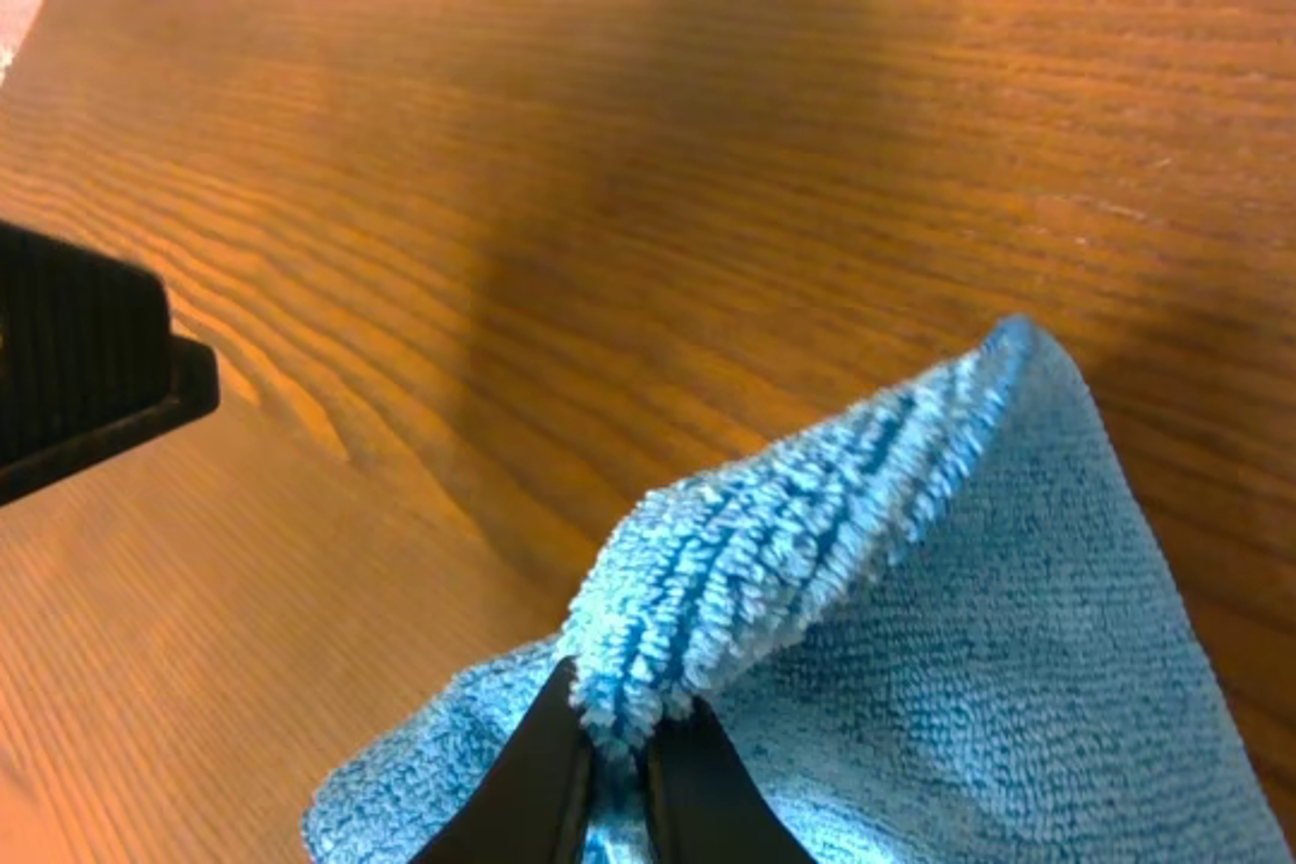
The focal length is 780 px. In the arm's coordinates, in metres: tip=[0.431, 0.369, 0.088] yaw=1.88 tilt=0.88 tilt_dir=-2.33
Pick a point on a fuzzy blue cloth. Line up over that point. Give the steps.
Fuzzy blue cloth: at (894, 584)
Where the gripper would land: (725, 708)
Gap right in the image: about 0.025 m
Gap up in the image: about 0.019 m
Image right, in the arm's axes = (cos(yaw), sin(yaw)) = (cos(1.88), sin(1.88)) = (-0.304, 0.953)
Image up, in the arm's axes = (-sin(yaw), cos(yaw)) = (-0.953, -0.304)
Move = gap right * image right + gap up * image up = 0.025 * (-0.304, 0.953) + 0.019 * (-0.953, -0.304) = (-0.026, 0.018) m
New position = tip + move = (0.431, 0.369) + (-0.026, 0.018) = (0.405, 0.387) m
Length of the move = sqrt((-0.026)^2 + 0.018^2) = 0.032 m
Lined up to begin with (within 0.02 m)? 0.032 >= 0.02, so no
